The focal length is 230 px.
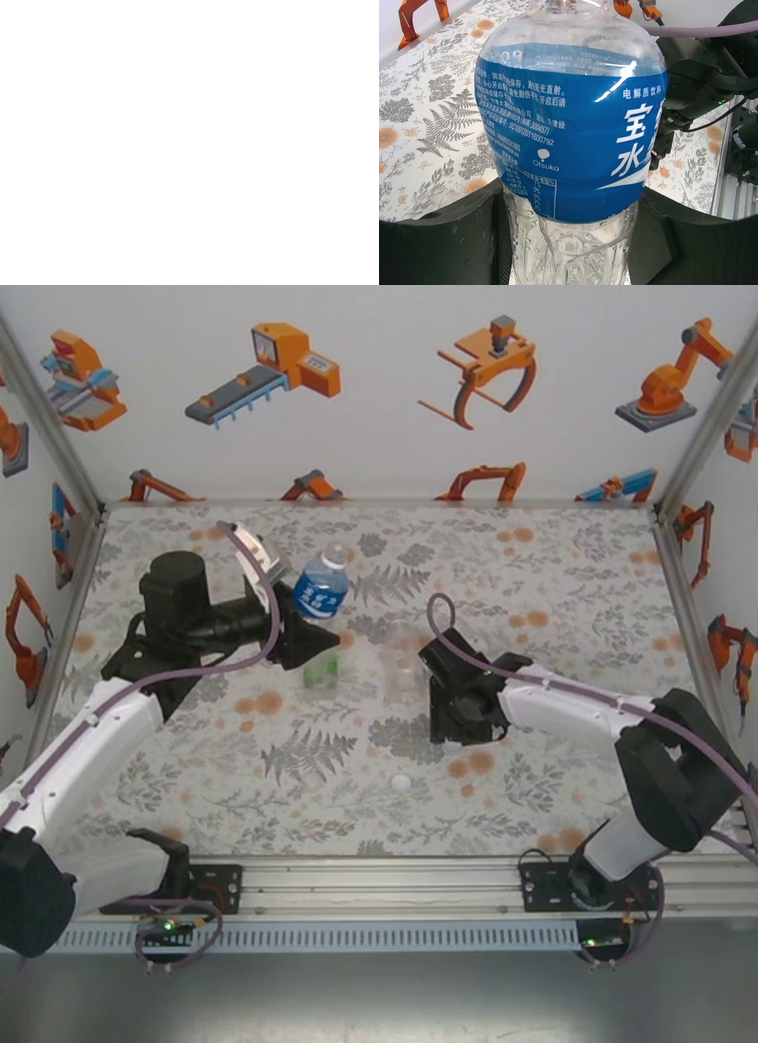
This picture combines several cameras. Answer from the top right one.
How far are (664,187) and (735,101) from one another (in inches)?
12.43

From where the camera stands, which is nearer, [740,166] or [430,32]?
[740,166]

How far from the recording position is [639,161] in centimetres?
7.2

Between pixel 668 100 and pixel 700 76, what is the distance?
35mm

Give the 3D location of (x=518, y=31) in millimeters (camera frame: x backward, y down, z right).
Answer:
(-68, -32, -14)

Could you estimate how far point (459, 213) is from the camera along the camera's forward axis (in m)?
0.079

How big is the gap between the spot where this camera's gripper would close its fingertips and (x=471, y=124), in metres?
0.348

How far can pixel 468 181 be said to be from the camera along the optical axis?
1.274 ft

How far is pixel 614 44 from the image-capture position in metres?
0.063

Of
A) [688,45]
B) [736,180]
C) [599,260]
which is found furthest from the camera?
[736,180]

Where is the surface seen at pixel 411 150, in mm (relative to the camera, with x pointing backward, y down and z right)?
(-400, 13, -270)

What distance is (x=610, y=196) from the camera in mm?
71

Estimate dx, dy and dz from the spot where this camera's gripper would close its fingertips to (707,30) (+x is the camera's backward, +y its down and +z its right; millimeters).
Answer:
(-41, -112, 116)

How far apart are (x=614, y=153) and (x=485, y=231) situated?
58 millimetres

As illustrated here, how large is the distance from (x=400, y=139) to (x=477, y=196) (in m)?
0.402

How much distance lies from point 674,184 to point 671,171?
27mm

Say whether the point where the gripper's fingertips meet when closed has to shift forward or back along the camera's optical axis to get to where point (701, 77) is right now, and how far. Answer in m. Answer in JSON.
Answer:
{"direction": "forward", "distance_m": 0.070}

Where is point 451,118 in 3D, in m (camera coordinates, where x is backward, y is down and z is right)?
(-0.440, -0.046, -0.219)

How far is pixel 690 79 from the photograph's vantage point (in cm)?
22.0

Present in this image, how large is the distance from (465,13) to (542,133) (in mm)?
678

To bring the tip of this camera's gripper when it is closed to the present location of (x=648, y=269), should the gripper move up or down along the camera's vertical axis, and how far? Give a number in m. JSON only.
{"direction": "down", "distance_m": 0.027}

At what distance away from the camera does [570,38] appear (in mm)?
63

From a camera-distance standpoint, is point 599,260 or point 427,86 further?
point 427,86

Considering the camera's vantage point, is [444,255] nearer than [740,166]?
Yes

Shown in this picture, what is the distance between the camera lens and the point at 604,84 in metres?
0.056

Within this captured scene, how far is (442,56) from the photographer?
20.24 inches

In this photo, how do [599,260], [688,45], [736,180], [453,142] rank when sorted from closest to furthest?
[599,260] → [688,45] → [453,142] → [736,180]
